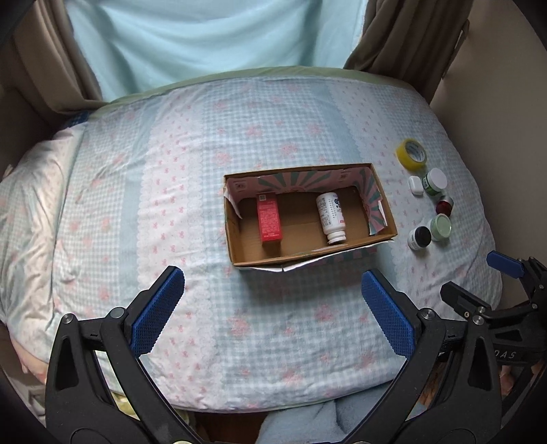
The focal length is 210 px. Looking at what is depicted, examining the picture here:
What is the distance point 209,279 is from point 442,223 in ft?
1.98

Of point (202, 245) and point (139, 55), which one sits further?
point (139, 55)

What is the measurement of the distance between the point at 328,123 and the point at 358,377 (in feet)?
2.22

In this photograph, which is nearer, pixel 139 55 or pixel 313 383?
pixel 313 383

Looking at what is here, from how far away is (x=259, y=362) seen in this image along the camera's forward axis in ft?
1.13

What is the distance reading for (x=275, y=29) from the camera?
26.74 inches

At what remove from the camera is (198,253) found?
0.43m

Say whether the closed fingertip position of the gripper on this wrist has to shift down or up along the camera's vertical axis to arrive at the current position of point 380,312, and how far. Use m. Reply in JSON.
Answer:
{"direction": "down", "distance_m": 0.020}

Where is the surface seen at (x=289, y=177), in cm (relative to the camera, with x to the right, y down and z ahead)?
(3.3, -6.4, 42.5)

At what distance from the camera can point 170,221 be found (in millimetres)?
455

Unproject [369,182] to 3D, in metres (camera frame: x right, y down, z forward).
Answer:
(0.214, -0.059, 0.436)

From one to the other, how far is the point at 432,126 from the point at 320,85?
482 mm

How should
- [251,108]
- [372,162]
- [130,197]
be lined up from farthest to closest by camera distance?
[251,108] > [372,162] > [130,197]

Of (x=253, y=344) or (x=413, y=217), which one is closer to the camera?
(x=253, y=344)

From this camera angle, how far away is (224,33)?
26.13 inches

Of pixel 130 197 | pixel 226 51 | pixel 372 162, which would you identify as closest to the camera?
pixel 130 197

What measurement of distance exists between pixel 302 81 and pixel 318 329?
0.75 metres

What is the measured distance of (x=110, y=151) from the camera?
52.9 cm

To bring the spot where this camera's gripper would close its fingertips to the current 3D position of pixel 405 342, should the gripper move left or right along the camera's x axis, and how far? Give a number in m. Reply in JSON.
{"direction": "right", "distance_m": 0.056}

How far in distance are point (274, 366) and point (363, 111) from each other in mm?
762

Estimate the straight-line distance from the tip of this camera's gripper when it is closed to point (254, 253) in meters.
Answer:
0.31

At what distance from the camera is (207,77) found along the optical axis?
0.65 m

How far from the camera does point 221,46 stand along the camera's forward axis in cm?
72.1

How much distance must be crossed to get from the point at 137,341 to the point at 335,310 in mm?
411

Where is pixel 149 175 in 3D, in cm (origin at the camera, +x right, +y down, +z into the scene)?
(-33.9, -9.2, 50.0)

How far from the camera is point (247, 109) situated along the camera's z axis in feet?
1.93

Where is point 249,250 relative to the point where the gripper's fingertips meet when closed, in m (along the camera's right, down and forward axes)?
(-0.051, 0.052, 0.306)
